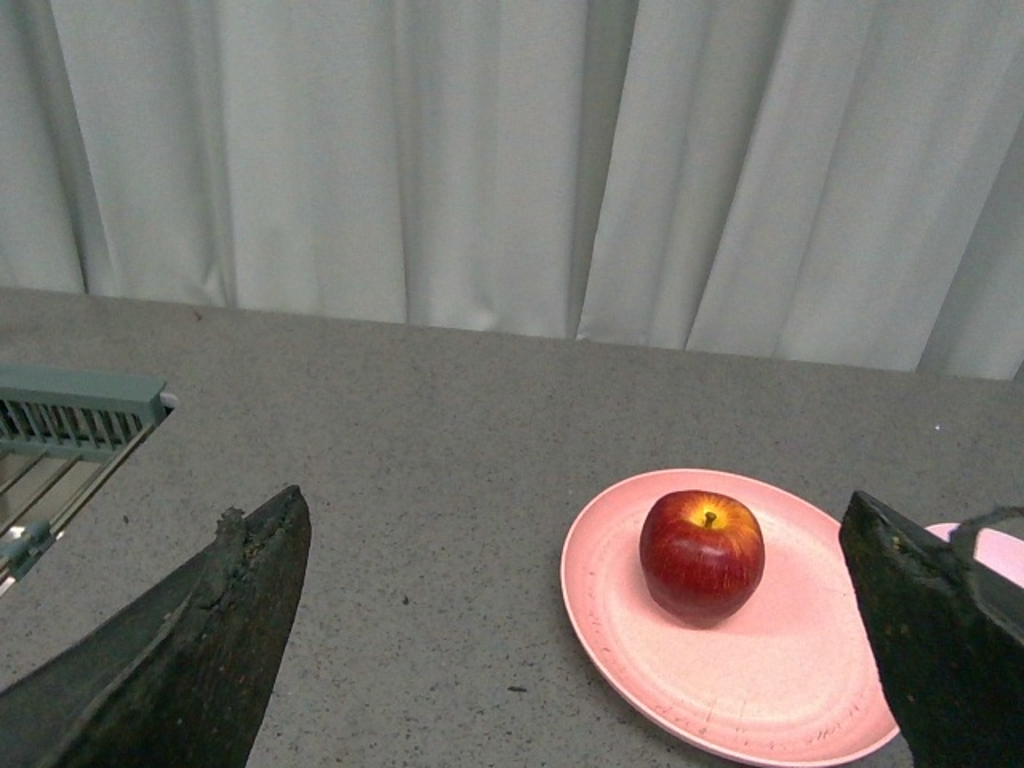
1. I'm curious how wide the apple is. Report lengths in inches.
Roughly 2.9 inches.
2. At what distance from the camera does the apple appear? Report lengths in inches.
Roughly 15.1 inches.
